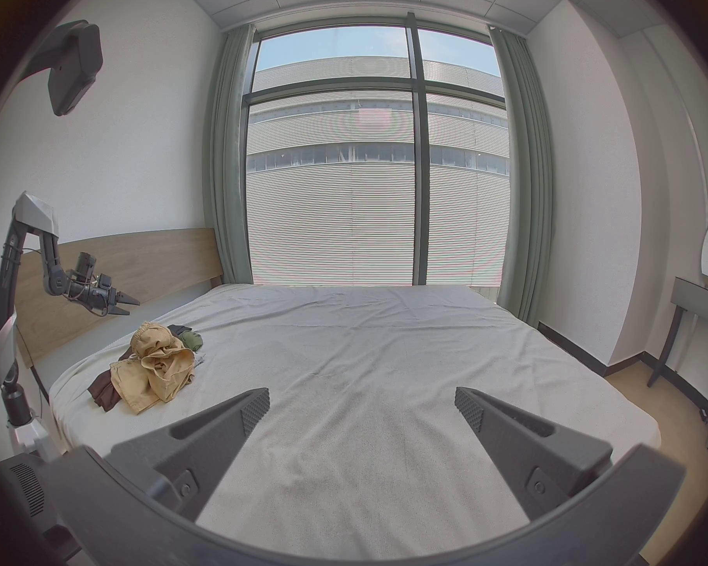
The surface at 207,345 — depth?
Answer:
Around 66cm
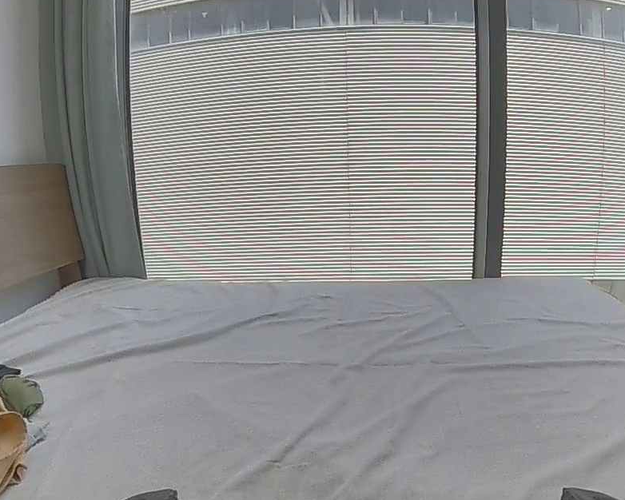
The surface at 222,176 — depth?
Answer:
Around 161cm
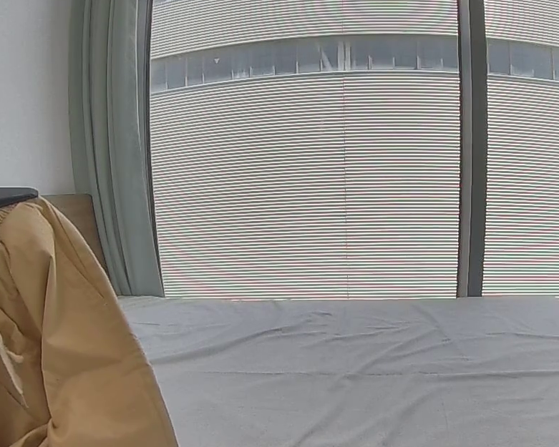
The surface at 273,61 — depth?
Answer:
Around 161cm
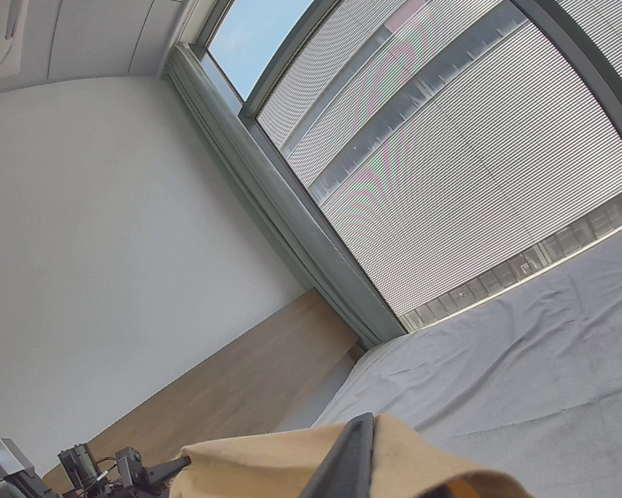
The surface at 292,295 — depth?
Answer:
Around 154cm
